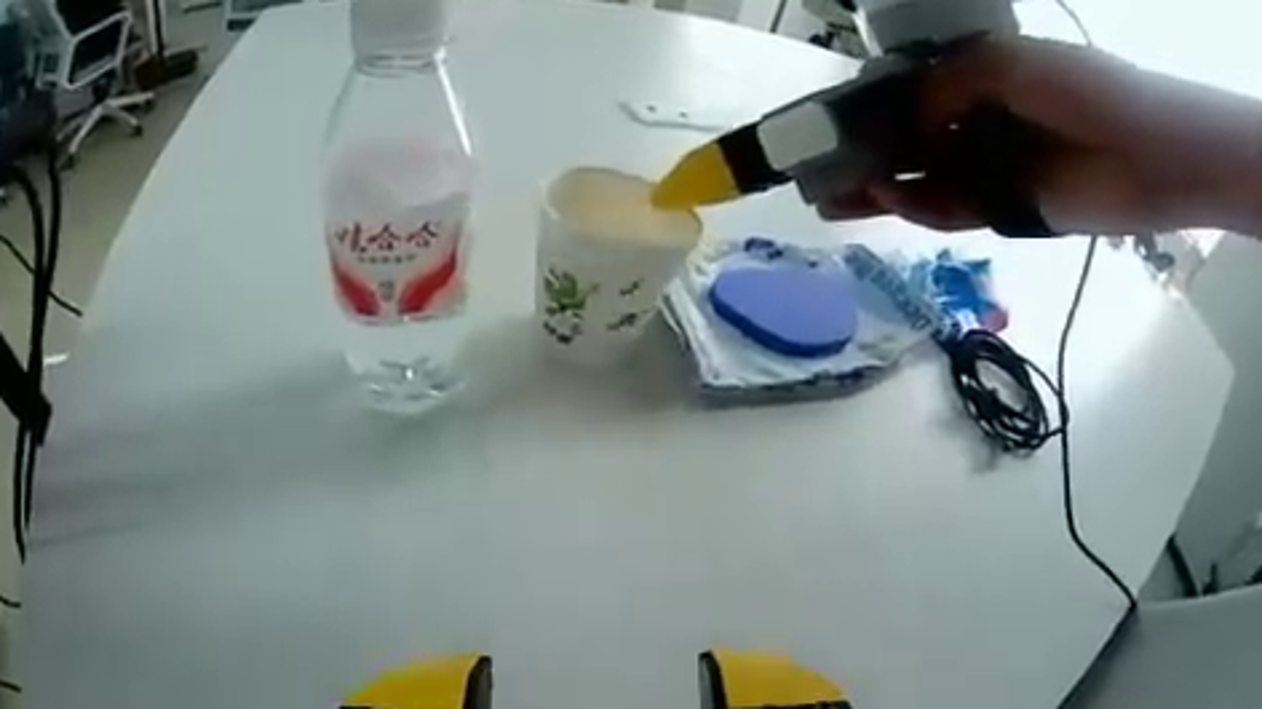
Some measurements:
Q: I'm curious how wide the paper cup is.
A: ~5.9 cm.
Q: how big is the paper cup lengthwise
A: ~8.9 cm.
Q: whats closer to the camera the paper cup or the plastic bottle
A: The plastic bottle.
